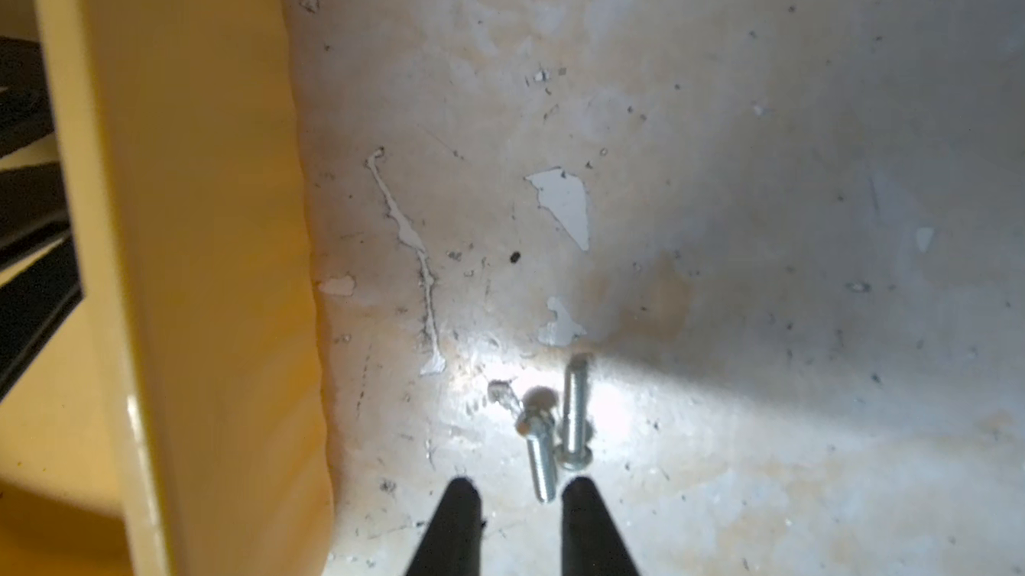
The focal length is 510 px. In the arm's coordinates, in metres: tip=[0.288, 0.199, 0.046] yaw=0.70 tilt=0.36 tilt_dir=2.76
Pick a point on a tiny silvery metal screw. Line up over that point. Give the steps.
Tiny silvery metal screw: pixel (536, 426)
Going straight down, the gripper lands at: (535, 409)
Offset right in the picture ~ 0.001 m
Offset up in the picture ~ -0.005 m
Picture right, in the arm's axes = (cos(yaw), sin(yaw)) = (cos(0.70), sin(0.70)) = (0.765, 0.644)
Picture up, in the arm's axes = (-sin(yaw), cos(yaw)) = (-0.644, 0.765)
Move = offset right * picture right + offset up * picture up = 0.001 * (0.765, 0.644) + (-0.005) * (-0.644, 0.765) = (0.004, -0.003) m
New position = tip + move = (0.288, 0.199) + (0.004, -0.003) = (0.292, 0.196) m
Length of the move = sqrt(0.004**2 + (-0.003)**2) = 0.005 m
Lined up before the move (within 0.02 m)? 0.005 < 0.02, so yes
